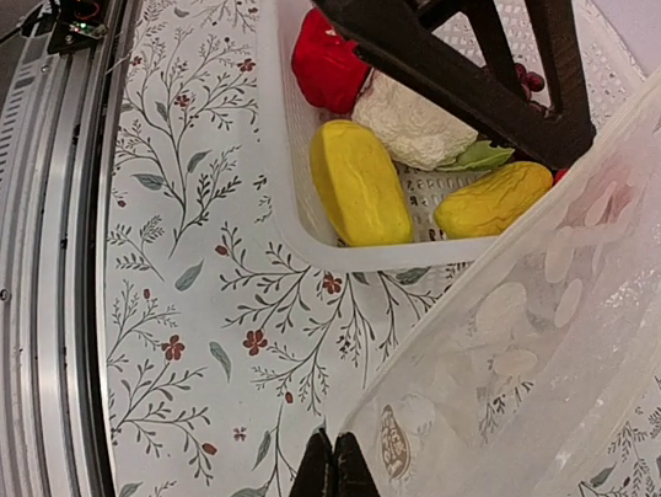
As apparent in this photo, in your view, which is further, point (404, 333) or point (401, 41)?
point (404, 333)

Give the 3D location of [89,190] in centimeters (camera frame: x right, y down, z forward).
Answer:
(-22.1, -5.2, 33.7)

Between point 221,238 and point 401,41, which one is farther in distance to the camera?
point 221,238

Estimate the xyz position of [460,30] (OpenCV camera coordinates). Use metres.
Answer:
(0.136, -0.227, 0.382)

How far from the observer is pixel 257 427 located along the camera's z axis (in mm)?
279

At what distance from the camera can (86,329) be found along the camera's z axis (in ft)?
0.965

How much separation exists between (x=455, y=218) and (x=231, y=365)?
0.648ft

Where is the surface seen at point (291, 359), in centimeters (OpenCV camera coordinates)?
(-2.8, 8.1, 29.9)

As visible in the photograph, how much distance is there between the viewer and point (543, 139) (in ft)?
0.339

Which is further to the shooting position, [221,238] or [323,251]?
[221,238]

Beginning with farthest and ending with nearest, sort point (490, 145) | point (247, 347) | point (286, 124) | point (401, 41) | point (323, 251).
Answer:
point (490, 145), point (247, 347), point (286, 124), point (323, 251), point (401, 41)

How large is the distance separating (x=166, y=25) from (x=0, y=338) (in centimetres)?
38.2

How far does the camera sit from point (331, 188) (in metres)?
0.297

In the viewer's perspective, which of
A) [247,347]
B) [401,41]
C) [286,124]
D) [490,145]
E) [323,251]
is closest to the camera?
[401,41]

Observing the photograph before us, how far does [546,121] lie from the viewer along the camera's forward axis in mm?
101

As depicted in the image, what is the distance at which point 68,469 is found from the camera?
0.250 m

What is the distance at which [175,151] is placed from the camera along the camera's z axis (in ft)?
1.168

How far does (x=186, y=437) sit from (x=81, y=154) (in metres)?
0.276

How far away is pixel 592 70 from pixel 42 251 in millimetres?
655

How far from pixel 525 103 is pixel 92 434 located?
1.116ft

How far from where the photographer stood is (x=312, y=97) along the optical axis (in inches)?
13.81

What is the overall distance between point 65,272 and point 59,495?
0.609 feet

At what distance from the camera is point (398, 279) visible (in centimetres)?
32.7
